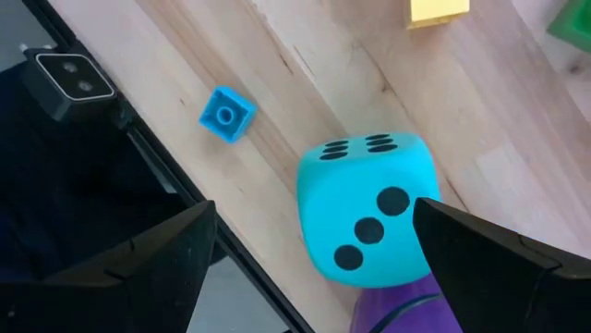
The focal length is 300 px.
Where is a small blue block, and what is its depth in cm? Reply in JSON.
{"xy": [226, 117], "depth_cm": 23.5}
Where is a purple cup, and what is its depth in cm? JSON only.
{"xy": [426, 315], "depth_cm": 15.6}
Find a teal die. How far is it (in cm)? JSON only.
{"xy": [366, 175], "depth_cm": 16.1}
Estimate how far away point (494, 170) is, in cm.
22.2
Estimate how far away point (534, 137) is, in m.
0.210
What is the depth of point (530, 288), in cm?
6.1
